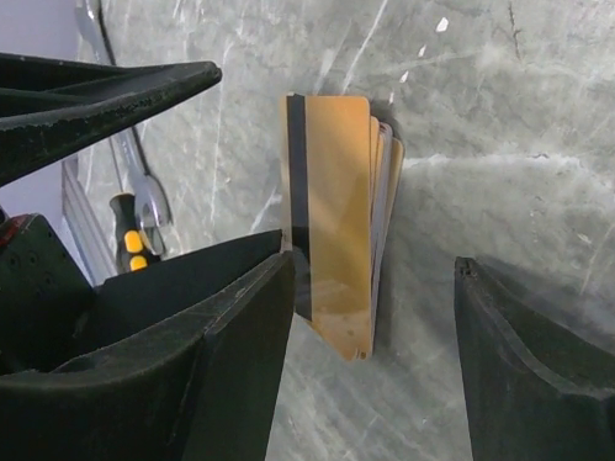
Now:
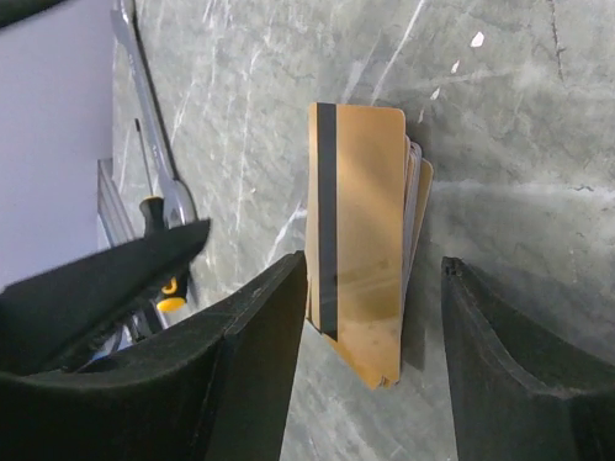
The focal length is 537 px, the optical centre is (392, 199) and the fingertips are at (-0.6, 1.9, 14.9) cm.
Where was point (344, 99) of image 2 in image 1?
[316, 87]
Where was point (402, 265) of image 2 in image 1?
[375, 244]
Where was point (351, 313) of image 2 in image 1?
[326, 293]
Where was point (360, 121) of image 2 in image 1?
[328, 111]
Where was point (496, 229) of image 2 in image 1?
[463, 199]
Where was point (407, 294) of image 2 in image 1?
[380, 269]
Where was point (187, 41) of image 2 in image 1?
[157, 36]
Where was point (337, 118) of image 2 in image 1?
[305, 110]
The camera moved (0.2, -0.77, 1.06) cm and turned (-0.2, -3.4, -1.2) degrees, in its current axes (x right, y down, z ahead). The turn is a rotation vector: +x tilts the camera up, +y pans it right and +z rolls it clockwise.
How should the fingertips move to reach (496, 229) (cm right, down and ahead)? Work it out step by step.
Match in image 1: (463, 199)
Lens distortion: small
With the camera's turn undone = (463, 199) rotated by (0.2, 3.4, 1.2) degrees = (496, 199)
Shift in y = 199 - 229 = -30 px
Pixels from centre = 199 - 199 = 0 px
Depth = (focal length * move down - pixels from centre * move ahead) / shift = (537 * (-0.77) - 0 * 1.06) / (-30) = (-413.49 - 0) / (-30) = -413.49 / (-30) = 13.8 cm
Right of the camera = (x - centre x) * depth / focal length = (496 - 392) * 13.8 / 537 = 2.7 cm
Down from the camera = (y - centre y) * depth / focal length = (229 - 199) * 13.8 / 537 = 0.8 cm
Offset = (right, down, depth) - fingertips = (2.7, 0.8, 13.8) - (-0.6, 1.9, 14.9) = (3.3, -1.1, -1.1) cm
Between the fingers? maybe
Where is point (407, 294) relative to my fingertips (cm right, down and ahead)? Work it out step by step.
Match in image 1: (380, 269)
Lens distortion: small
With the camera's turn undone = (380, 269) rotated by (0.2, 3.4, 1.2) degrees = (410, 267)
Shift in y = 267 - 294 = -27 px
Pixels from centre = 267 - 199 = 68 px
Depth = (focal length * move down - pixels from centre * move ahead) / shift = (537 * (-0.77) - 68 * 1.06) / (-27) = (-413.49 - 72.08) / (-27) = -485.57 / (-27) = 18.0 cm
Right of the camera = (x - centre x) * depth / focal length = (407 - 392) * 18.0 / 537 = 0.5 cm
Down from the camera = (y - centre y) * depth / focal length = (294 - 199) * 18.0 / 537 = 3.2 cm
Offset = (right, down, depth) - fingertips = (0.5, 3.2, 18.0) - (-0.6, 1.9, 14.9) = (1.1, 1.3, 3.1) cm
Between the fingers? no
